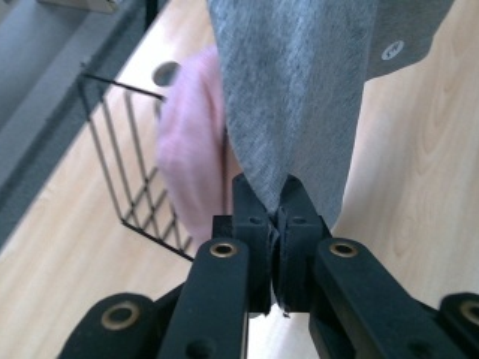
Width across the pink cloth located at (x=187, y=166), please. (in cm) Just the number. 4.9
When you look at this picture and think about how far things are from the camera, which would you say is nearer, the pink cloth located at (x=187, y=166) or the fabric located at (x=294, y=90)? fabric
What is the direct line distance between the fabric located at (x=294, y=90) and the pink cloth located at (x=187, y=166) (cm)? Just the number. 16.4
